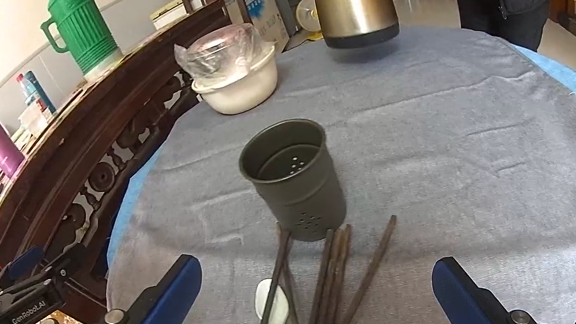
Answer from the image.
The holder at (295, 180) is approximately 0.073m in width.
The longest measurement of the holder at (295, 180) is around 0.123m.
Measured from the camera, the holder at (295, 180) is 0.221m away.
